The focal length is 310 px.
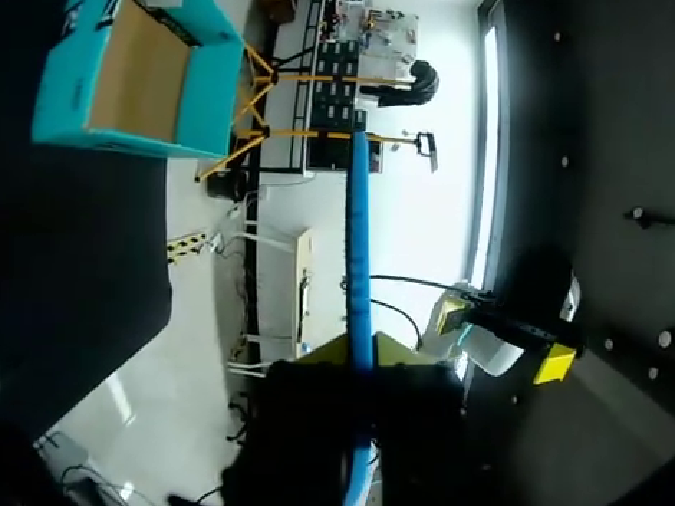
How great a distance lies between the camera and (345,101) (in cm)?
242.2

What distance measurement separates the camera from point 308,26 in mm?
2634

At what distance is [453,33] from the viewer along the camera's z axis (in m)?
2.589

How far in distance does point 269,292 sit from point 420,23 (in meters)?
3.543

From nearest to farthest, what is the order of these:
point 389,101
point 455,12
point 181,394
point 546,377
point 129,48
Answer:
point 546,377 → point 129,48 → point 181,394 → point 389,101 → point 455,12

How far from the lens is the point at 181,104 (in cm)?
57.6

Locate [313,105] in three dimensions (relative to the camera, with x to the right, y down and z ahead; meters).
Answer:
(-0.225, -1.286, 2.432)

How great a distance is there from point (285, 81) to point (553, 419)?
4648 mm

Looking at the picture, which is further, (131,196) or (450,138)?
(450,138)

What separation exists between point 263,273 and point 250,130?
5.296 feet

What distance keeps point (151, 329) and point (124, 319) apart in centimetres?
10.6

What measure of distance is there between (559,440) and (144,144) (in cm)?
378.9

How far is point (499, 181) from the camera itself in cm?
257.3

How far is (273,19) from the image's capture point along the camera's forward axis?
100.15 inches

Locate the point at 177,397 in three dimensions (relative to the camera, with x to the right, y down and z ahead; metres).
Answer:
(-1.202, 1.094, 1.842)

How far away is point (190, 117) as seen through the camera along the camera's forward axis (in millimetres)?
581

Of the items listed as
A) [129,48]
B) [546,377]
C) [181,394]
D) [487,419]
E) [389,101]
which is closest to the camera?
[546,377]

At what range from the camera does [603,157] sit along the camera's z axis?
1861 millimetres

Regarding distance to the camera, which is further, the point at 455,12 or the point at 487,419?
the point at 487,419

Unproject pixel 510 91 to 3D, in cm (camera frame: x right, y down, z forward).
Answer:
(180.3, -167.2, 245.5)

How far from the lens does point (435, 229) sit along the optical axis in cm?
299.3

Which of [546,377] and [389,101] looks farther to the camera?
[389,101]

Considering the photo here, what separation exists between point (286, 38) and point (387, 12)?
117.5cm
